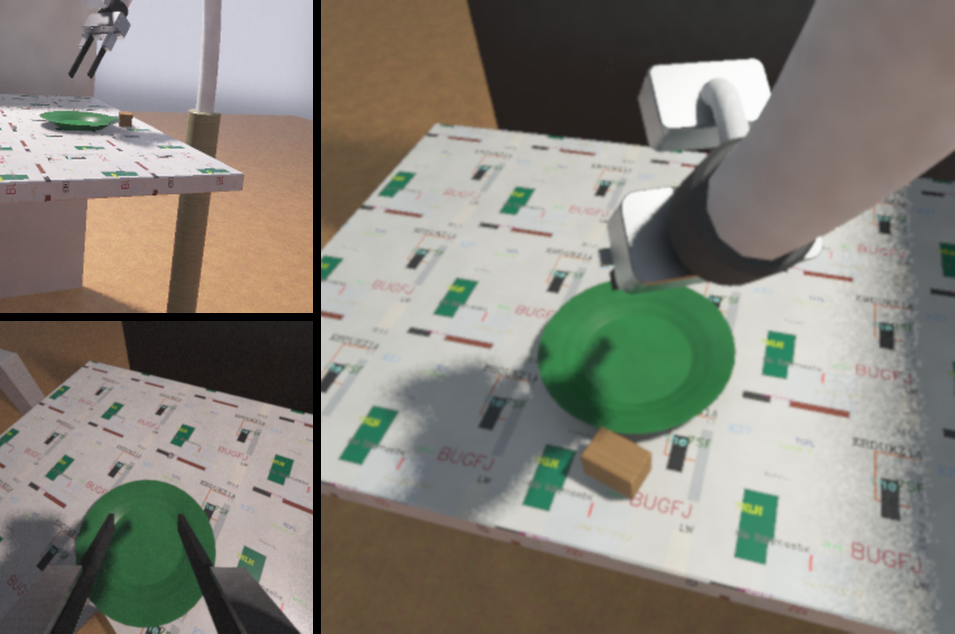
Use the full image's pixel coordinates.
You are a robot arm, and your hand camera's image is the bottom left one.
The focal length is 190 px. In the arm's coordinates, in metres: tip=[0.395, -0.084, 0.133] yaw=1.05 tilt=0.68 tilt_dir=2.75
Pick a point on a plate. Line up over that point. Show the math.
Plate: at (146, 553)
Going straight down, the gripper lands at: (154, 545)
Gap right in the picture: about -0.010 m
Gap up in the picture: about -0.010 m
Picture right, in the arm's axes = (cos(yaw), sin(yaw)) = (cos(1.05), sin(1.05)) = (0.498, 0.867)
Picture up, in the arm's axes = (-sin(yaw), cos(yaw)) = (-0.867, 0.498)
Move = gap right * picture right + gap up * picture up = -0.010 * (0.498, 0.867) + (-0.010) * (-0.867, 0.498) = (0.004, -0.014) m
Target = tip + move = (0.395, -0.084) + (0.004, -0.014) = (0.399, -0.098) m
Length of the move = sqrt(0.004^2 + (-0.014)^2) = 0.015 m
Lined up before the move (within 0.02 m)? 0.015 < 0.02, so yes
